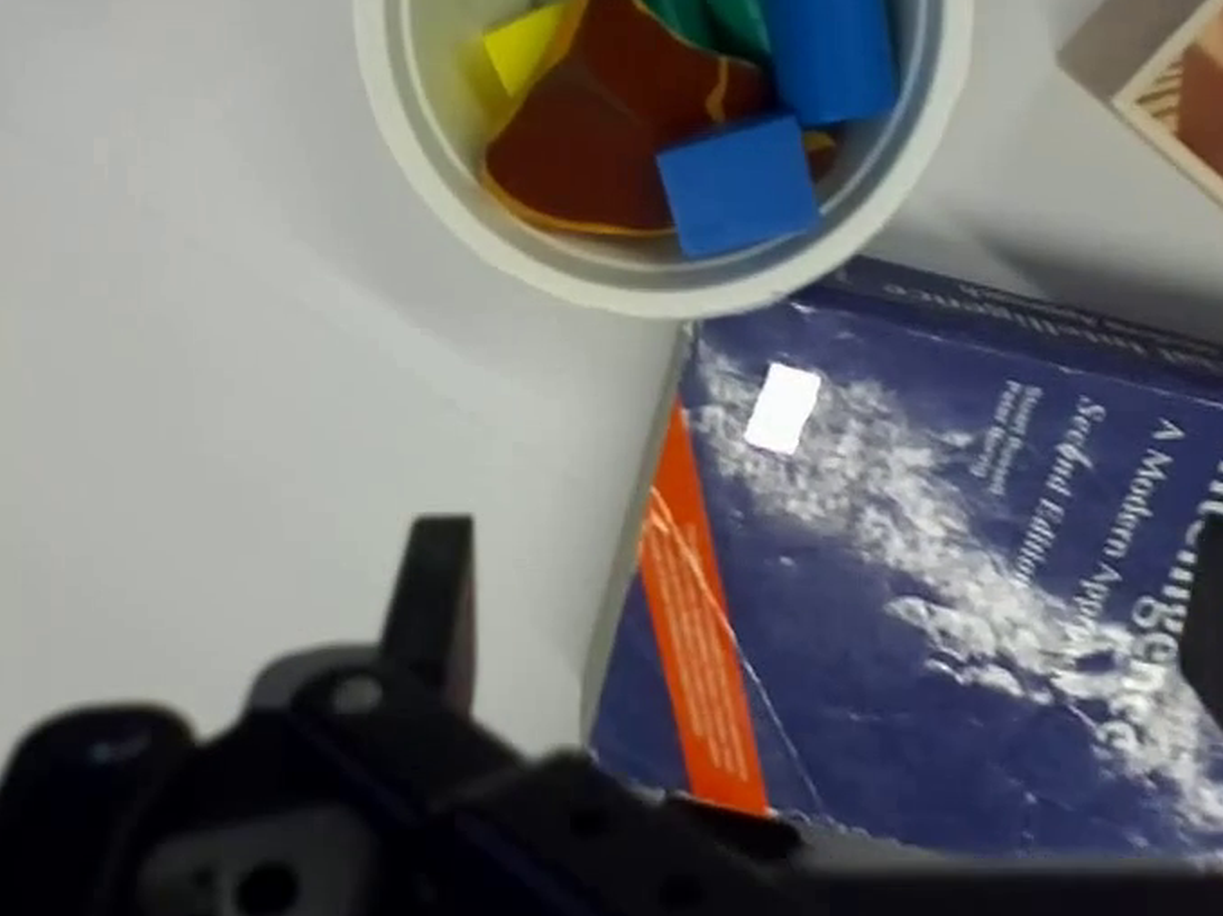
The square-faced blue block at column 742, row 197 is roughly 1.5 inches across.
